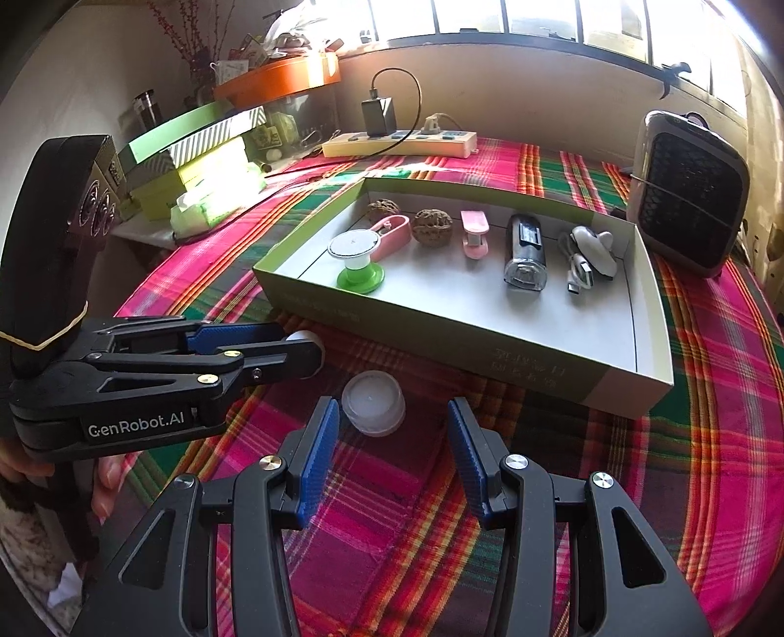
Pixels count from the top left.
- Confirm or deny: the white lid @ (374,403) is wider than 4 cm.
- no
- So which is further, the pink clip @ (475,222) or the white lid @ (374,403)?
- the pink clip
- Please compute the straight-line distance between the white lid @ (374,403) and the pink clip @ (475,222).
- 14.4 cm
